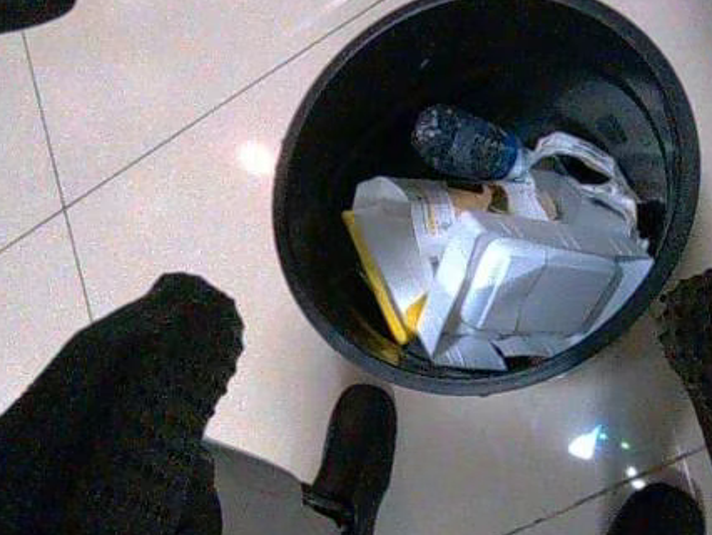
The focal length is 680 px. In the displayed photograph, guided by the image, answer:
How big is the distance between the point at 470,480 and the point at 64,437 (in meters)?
0.569

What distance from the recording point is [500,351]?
1.509 feet

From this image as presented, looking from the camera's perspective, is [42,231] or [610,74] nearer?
[610,74]

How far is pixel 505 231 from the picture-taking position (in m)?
0.404

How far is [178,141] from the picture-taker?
80.3 cm

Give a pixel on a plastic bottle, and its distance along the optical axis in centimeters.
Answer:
(465, 144), 47.5 centimeters

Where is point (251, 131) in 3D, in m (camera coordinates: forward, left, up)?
(0.758, 0.115, 0.152)

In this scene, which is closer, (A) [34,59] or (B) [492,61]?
(B) [492,61]

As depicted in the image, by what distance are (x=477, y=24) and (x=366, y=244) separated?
0.162 metres

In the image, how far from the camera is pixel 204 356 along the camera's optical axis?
0.094 metres

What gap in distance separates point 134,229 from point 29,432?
774 millimetres

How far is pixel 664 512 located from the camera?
1.680 feet

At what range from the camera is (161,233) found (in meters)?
0.788

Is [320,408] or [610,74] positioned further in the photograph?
[320,408]

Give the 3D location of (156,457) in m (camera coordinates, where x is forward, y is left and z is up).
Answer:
(0.079, 0.023, -0.022)

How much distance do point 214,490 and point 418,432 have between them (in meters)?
0.303

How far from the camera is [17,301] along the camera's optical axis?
86.8 centimetres

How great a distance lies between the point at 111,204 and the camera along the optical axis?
831 mm
